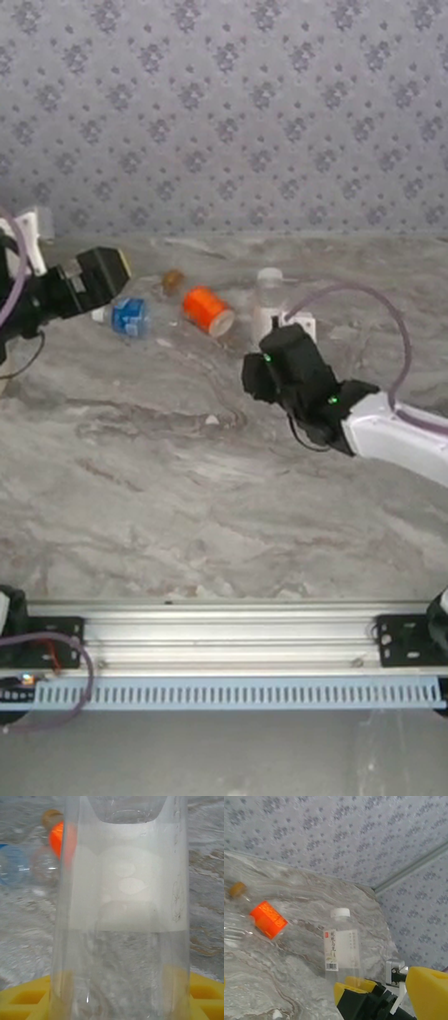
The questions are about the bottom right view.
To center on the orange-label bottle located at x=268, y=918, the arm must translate left.
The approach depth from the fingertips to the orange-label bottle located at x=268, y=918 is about 0.29m.
